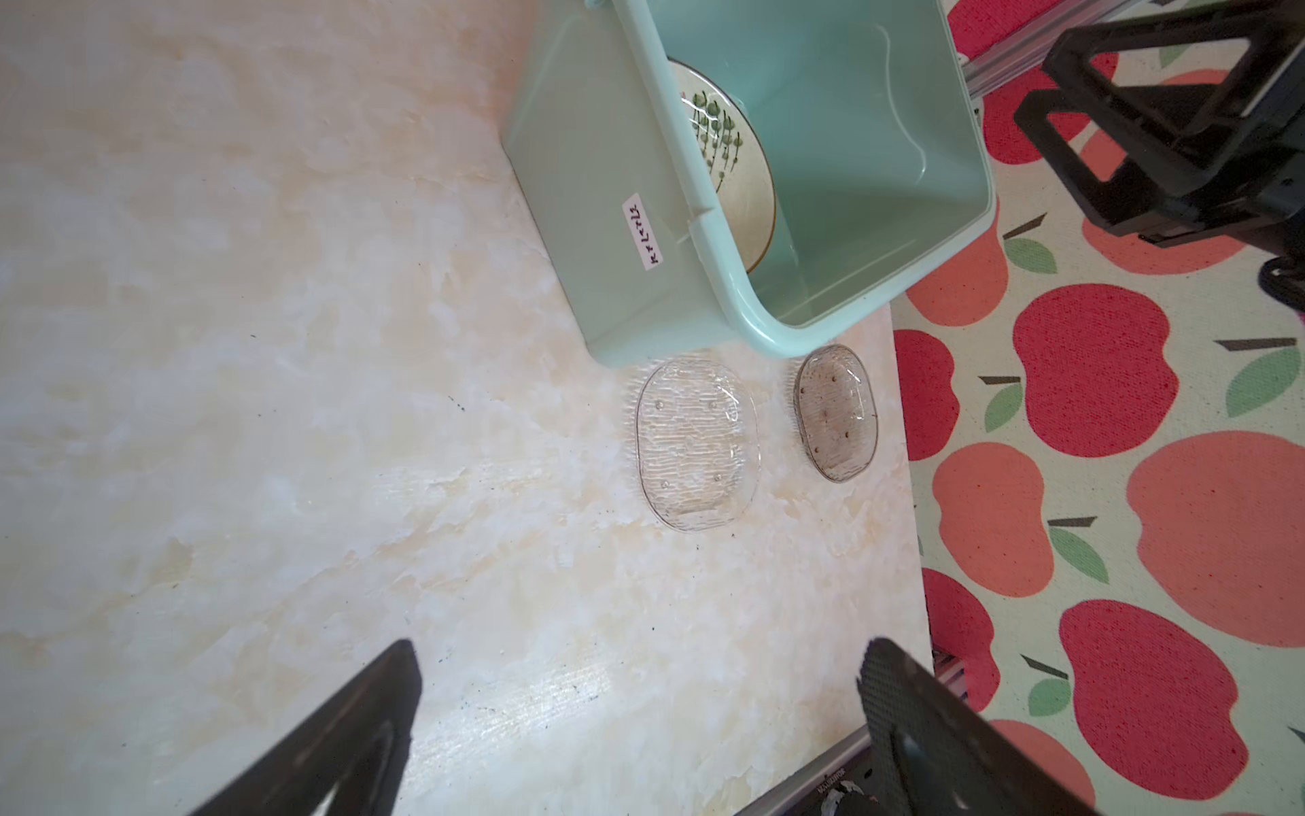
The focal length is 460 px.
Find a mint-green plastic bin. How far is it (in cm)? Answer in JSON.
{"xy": [601, 212], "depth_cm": 28.8}
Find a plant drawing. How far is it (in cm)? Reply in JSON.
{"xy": [727, 149], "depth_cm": 40.4}
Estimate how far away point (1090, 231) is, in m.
0.521
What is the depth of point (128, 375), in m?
0.235
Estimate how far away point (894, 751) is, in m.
0.084
